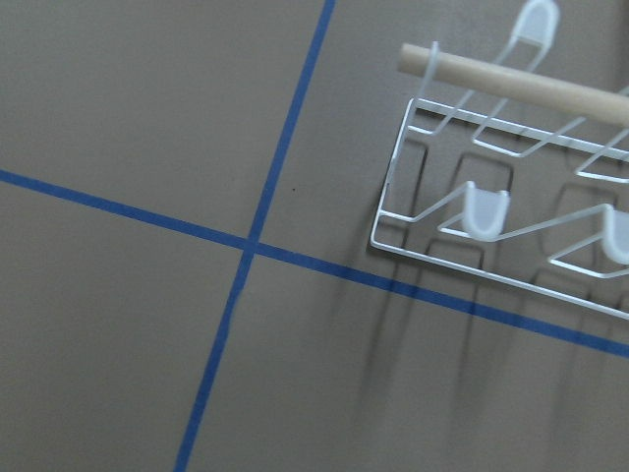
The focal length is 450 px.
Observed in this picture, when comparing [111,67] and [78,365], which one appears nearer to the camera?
[78,365]

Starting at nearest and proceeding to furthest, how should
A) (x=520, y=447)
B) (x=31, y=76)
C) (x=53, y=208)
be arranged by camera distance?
1. (x=520, y=447)
2. (x=53, y=208)
3. (x=31, y=76)

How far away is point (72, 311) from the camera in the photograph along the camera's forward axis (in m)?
0.38

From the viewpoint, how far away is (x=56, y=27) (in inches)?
17.10

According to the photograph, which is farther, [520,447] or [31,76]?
[31,76]

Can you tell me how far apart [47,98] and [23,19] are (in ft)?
0.30

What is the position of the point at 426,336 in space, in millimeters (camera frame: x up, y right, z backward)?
(-81, 87, -358)

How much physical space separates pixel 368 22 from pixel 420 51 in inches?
8.80

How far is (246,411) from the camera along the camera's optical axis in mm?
355

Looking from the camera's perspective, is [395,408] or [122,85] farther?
[122,85]

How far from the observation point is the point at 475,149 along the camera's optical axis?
0.38m

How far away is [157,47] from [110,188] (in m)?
0.14

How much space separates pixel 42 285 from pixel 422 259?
0.32 metres

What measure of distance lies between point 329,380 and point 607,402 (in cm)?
21.0

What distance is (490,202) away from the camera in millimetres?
220

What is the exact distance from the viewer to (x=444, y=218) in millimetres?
374

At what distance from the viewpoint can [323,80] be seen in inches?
16.00

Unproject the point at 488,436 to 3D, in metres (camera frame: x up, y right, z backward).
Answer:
(-0.152, 0.130, -0.341)

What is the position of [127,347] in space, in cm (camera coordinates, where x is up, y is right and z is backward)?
(-9.2, -15.4, -37.0)

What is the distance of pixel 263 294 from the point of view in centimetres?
37.2

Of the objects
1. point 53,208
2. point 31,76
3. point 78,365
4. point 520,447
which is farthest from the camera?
point 31,76

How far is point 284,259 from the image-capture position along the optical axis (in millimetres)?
377

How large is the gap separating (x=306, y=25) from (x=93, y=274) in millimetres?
291
